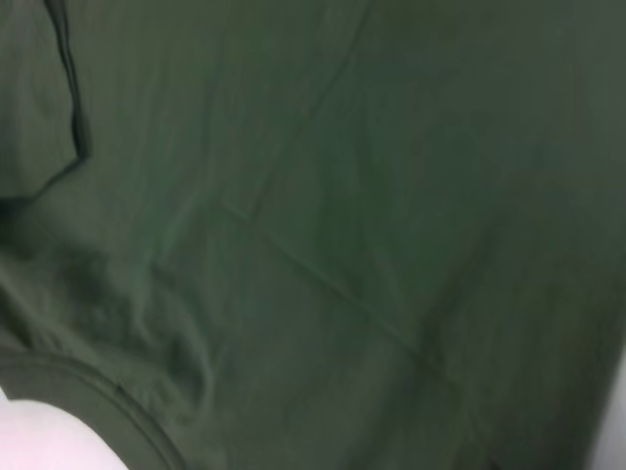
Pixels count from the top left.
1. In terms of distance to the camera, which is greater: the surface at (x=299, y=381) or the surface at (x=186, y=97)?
The surface at (x=186, y=97)
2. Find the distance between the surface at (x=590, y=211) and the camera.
Approx. 19.1 centimeters
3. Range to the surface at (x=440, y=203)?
Approx. 21.9 centimeters
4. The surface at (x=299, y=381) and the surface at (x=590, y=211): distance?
Approx. 12.9 centimeters
